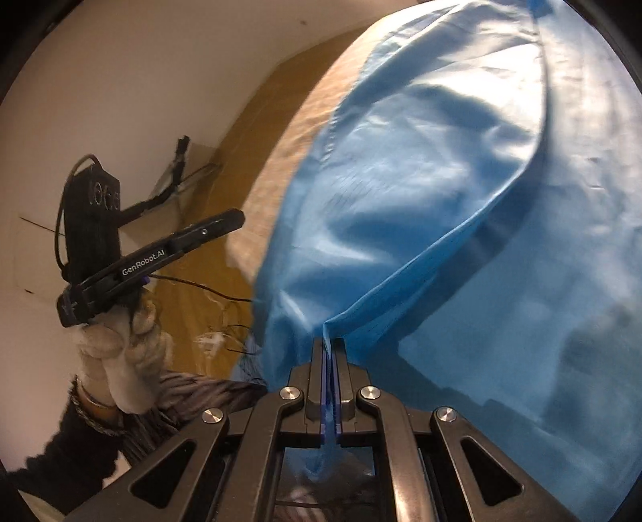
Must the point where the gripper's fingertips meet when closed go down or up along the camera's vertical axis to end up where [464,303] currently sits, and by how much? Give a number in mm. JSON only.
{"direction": "up", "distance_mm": 24}

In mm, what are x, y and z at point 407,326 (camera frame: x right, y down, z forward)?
(46, 26, 126)

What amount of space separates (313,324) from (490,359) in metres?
0.09

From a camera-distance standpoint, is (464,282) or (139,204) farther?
(139,204)

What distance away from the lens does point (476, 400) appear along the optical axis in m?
0.09

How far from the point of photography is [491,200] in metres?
0.10

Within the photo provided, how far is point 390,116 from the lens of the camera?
0.17 metres

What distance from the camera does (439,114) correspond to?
14.1 cm

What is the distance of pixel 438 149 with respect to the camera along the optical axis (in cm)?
13.6

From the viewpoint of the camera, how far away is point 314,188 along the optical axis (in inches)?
7.38

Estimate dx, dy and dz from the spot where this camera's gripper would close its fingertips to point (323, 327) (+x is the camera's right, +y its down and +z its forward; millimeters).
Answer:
(0, -12, -8)

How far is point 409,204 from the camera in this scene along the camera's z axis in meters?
0.13

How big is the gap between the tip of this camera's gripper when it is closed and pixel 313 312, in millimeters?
21

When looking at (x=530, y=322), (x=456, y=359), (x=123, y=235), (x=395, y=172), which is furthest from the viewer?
(x=123, y=235)

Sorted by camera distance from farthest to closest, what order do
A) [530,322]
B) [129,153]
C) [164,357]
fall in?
1. [129,153]
2. [164,357]
3. [530,322]

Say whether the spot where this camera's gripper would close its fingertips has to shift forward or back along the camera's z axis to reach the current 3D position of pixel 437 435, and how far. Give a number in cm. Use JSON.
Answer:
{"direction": "back", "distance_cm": 7.0}

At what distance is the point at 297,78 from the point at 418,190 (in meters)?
1.79

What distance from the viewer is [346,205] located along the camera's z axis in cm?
15.7

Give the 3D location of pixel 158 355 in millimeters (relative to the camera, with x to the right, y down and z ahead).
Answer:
(-168, 78, 205)

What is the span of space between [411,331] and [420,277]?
2.9 cm

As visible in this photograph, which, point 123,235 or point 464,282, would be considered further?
point 123,235

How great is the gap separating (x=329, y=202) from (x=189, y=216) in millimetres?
2182

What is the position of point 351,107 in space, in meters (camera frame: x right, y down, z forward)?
(0.030, -0.173, 0.205)

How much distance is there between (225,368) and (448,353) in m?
0.97

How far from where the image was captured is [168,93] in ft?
4.64

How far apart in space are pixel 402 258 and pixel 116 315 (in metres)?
0.24

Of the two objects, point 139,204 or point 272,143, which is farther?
point 139,204
